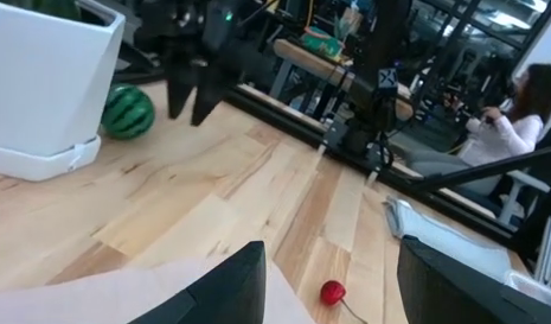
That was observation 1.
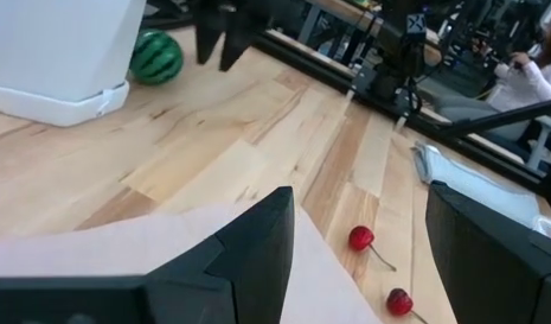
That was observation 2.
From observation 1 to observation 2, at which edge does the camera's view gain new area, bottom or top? bottom
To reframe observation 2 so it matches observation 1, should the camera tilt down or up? up
